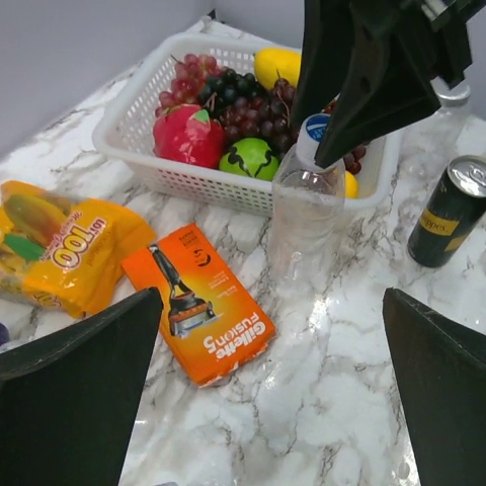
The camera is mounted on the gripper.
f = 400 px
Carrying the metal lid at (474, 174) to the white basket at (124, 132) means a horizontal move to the left in the frame.
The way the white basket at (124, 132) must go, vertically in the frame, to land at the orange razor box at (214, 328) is down.
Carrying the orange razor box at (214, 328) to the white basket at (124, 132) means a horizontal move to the left in the frame.
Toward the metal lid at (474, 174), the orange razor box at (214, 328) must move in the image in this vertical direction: up.
